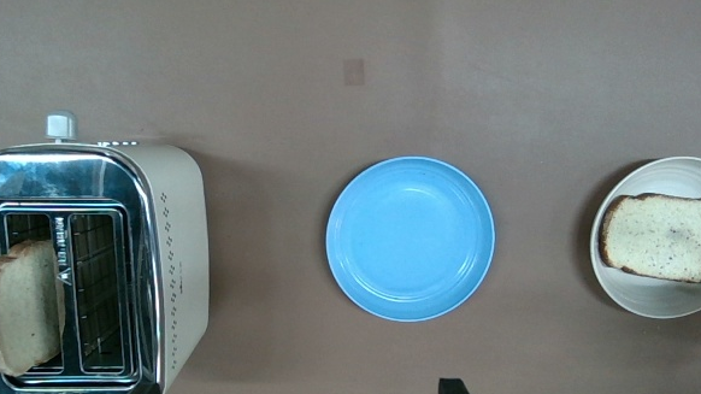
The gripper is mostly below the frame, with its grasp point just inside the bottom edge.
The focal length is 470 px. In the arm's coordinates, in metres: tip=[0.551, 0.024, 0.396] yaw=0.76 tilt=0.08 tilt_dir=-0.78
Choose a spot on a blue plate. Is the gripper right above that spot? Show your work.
Blue plate: at (410, 233)
Spot straight below the gripper: (323, 209)
Error right in the image ≈ 0.103 m
Error up in the image ≈ -0.029 m
Image right, in the arm's axes = (cos(yaw), sin(yaw)) = (cos(0.76), sin(0.76)) = (0.725, 0.689)
Image up, in the arm's axes = (-sin(yaw), cos(yaw)) = (-0.689, 0.725)
Move = error right × image right + error up × image up = 0.103 × (0.725, 0.689) + (-0.029) × (-0.689, 0.725) = (0.095, 0.050) m
Target = tip + move = (0.551, 0.024) + (0.095, 0.050) = (0.646, 0.074) m
Length of the move = √(0.095² + 0.050²) = 0.107 m
Lined up (within 0.02 m)? 0.107 ≥ 0.02, so no
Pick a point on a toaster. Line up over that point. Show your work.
Toaster: at (118, 206)
Spot straight below the gripper: (323, 209)
Error right in the image ≈ -0.162 m
Error up in the image ≈ 0.034 m
Image right, in the arm's axes = (cos(yaw), sin(yaw)) = (cos(0.76), sin(0.76)) = (0.725, 0.689)
Image up, in the arm's axes = (-sin(yaw), cos(yaw)) = (-0.689, 0.725)
Move = error right × image right + error up × image up = -0.162 × (0.725, 0.689) + 0.034 × (-0.689, 0.725) = (-0.141, -0.087) m
Target = tip + move = (0.551, 0.024) + (-0.141, -0.087) = (0.410, -0.063) m
Length of the move = √((-0.141)² + (-0.087)²) = 0.166 m
Lined up before moving (within 0.02 m)? 0.166 ≥ 0.02, so no
